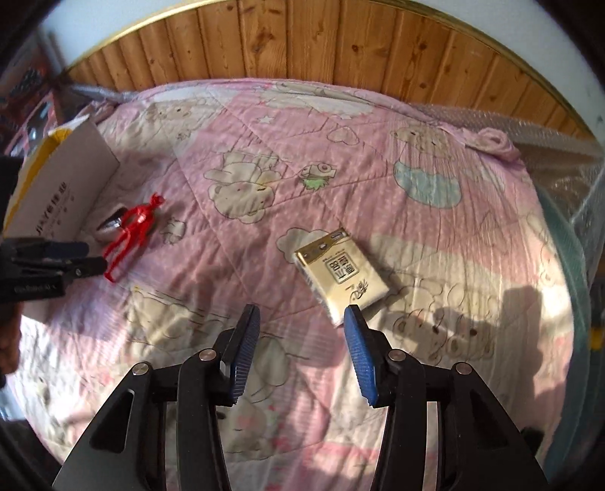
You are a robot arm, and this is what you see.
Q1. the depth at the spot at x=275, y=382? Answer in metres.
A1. I'd estimate 0.177 metres.

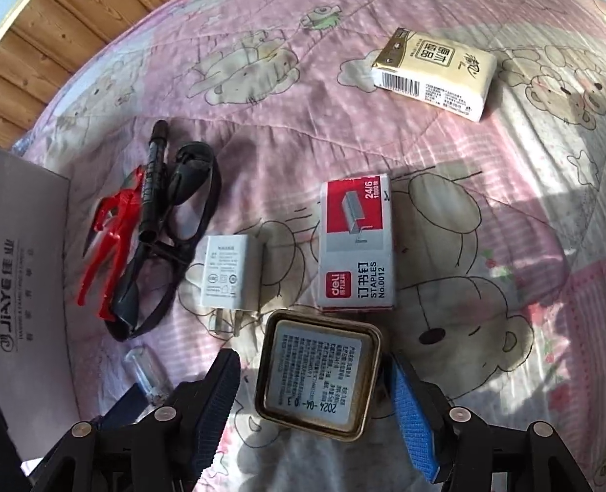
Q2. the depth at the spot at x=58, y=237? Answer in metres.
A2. I'd estimate 0.258 metres.

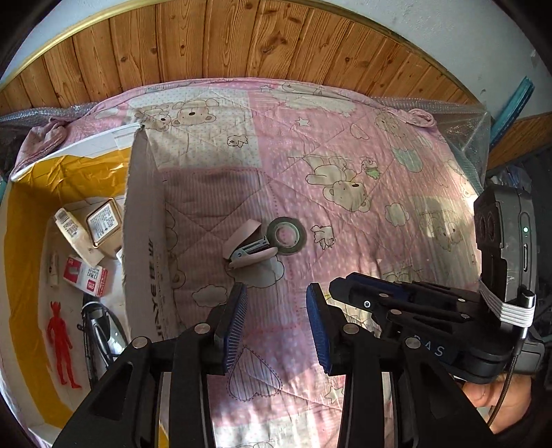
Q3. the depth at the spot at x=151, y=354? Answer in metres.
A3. I'd estimate 0.062 metres.

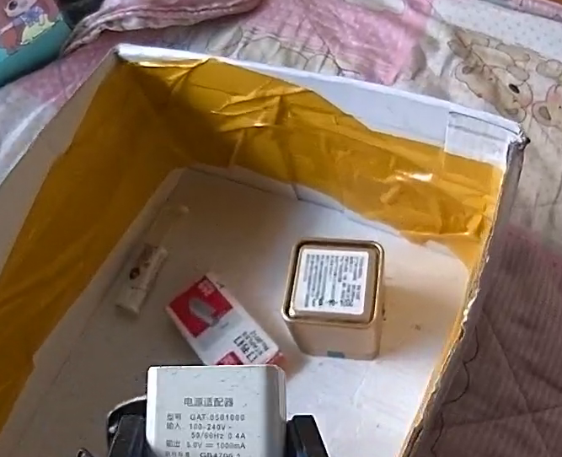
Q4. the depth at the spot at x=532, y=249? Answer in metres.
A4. I'd estimate 0.294 metres.

